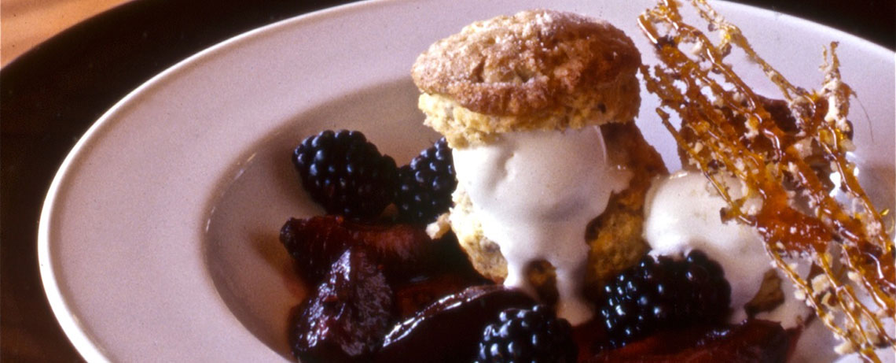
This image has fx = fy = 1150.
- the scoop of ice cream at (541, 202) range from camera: 26.4 centimetres
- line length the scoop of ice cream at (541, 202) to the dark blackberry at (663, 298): 3.5 centimetres
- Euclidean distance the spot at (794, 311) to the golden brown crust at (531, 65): 8.3 centimetres
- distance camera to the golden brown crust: 25.4 centimetres
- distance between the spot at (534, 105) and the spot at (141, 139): 10.9 centimetres
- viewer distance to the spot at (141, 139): 29.7 centimetres
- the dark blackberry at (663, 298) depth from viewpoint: 25.2 centimetres
